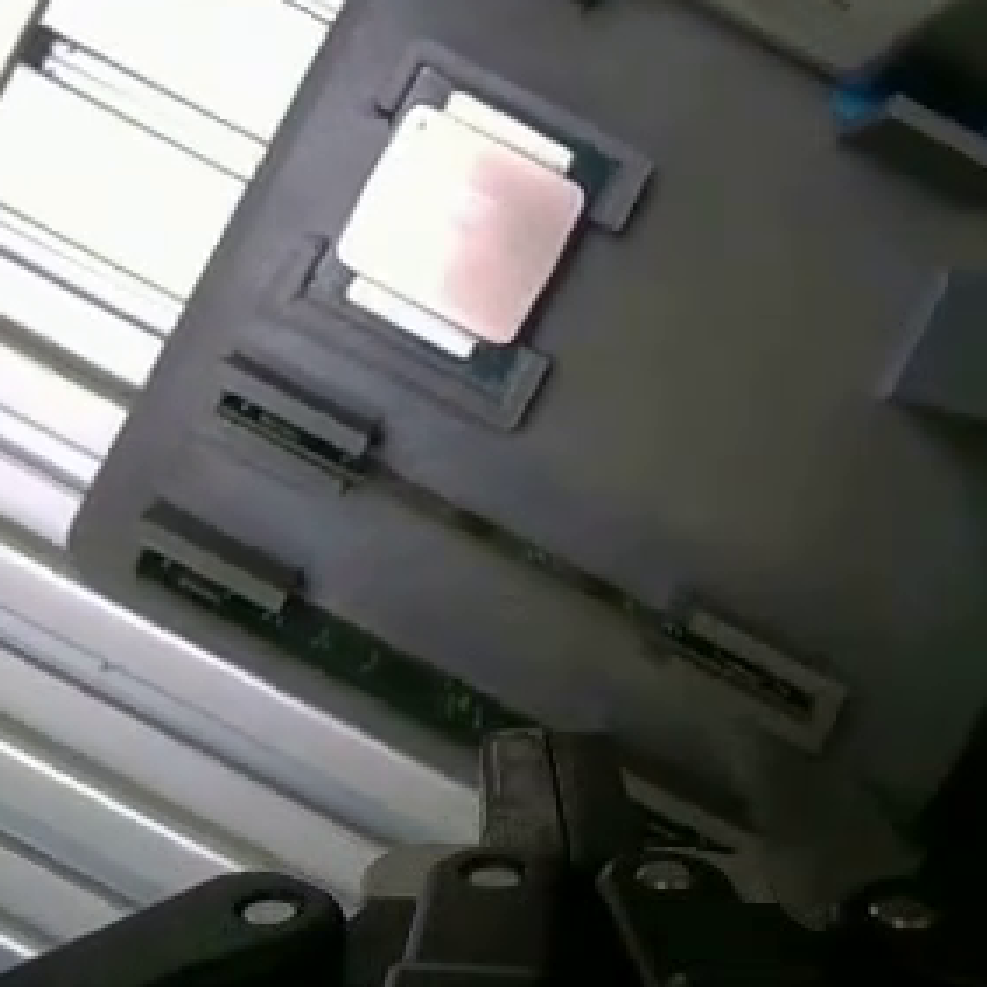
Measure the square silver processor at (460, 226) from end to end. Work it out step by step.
True size ≈ 4.9 cm
Opposite edges: (410, 329), (514, 119)
Apparent size = sqrt((514 - 410)^2 + (329 - 119)^2) = 234 px
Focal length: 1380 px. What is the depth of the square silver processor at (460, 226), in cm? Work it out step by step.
Depth = focal length * true size / apparent size = 1380 * 4.9 / 234 = 28.9 cm
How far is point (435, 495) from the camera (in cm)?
30.0
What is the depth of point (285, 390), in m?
0.297
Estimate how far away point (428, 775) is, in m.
0.309
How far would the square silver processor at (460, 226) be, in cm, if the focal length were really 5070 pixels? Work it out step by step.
Depth = focal length * true size / apparent size = 5070 * 4.9 / 234 = 106.2 cm
